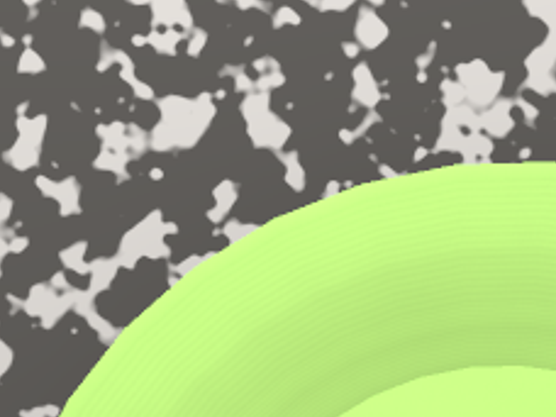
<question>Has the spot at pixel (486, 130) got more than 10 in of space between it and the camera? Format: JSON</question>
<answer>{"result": false}</answer>
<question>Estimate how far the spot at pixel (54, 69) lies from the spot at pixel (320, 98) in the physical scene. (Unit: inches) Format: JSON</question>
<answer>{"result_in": 2.3}</answer>
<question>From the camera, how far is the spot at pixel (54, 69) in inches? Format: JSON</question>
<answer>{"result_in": 8.8}</answer>
